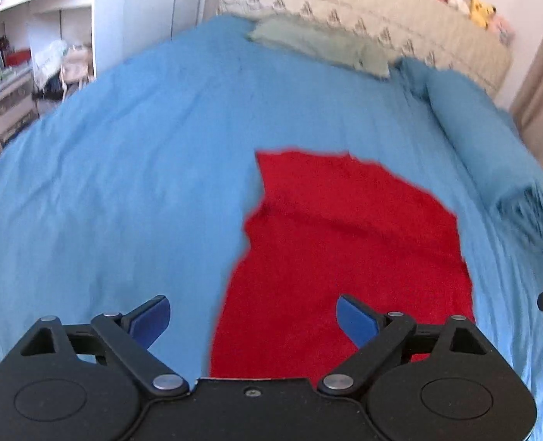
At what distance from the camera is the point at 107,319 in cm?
8.5

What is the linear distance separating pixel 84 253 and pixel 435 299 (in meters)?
0.565

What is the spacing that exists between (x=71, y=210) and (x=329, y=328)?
42.8 centimetres

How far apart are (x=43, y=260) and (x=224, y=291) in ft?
0.884

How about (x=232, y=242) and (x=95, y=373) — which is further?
(x=232, y=242)

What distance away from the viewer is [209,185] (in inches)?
19.06

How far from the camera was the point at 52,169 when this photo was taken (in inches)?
16.14

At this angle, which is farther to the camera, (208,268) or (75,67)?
(75,67)

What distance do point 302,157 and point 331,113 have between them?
28.1 cm

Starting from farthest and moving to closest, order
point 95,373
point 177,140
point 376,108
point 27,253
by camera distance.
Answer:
point 376,108 > point 177,140 > point 27,253 > point 95,373

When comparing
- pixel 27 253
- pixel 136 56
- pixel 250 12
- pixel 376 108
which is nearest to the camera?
pixel 27 253

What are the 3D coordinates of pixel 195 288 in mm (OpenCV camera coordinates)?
(-99, 89, 361)

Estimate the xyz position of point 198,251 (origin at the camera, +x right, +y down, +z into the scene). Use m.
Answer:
(-0.103, 0.043, 0.397)

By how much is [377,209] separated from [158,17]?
131.8 centimetres

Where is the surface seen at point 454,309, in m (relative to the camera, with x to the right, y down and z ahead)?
(0.329, 0.154, 0.421)

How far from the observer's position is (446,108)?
92.2 centimetres

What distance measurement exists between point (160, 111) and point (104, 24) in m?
0.573

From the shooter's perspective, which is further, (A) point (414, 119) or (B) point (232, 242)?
(A) point (414, 119)

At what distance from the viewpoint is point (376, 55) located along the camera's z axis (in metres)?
1.144

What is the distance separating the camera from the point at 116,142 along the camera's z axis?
1.624ft

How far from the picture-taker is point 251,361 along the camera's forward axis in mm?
314

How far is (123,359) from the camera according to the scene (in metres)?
0.064

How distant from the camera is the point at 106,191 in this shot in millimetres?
418
